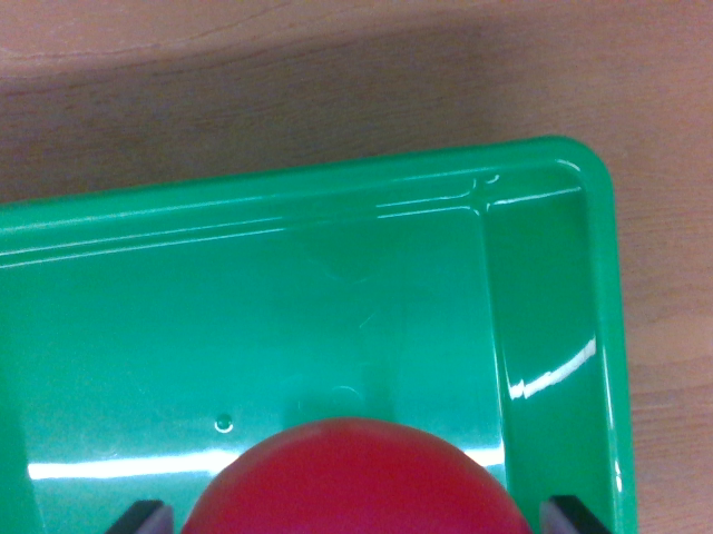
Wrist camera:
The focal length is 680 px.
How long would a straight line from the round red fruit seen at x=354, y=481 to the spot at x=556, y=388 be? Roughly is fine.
Approximately 25 cm.
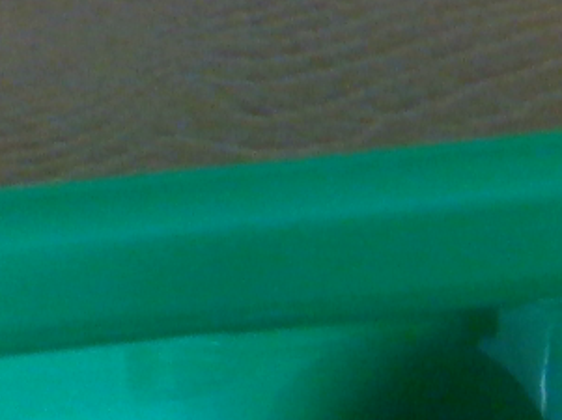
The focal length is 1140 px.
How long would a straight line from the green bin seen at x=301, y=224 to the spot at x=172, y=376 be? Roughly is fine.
Approximately 14 cm.
